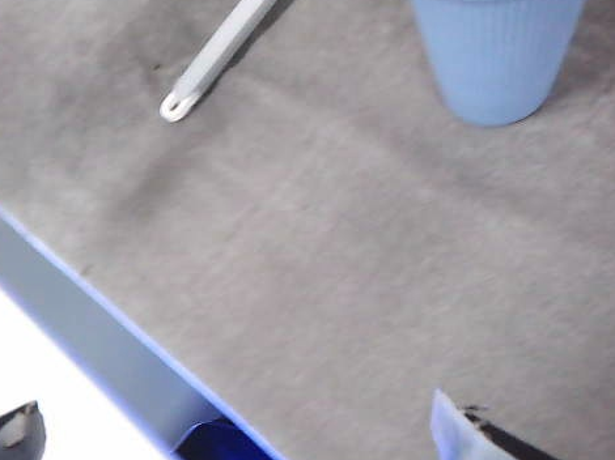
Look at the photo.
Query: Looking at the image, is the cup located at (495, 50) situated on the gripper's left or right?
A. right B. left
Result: A.
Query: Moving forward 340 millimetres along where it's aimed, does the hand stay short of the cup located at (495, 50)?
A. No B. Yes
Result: A.
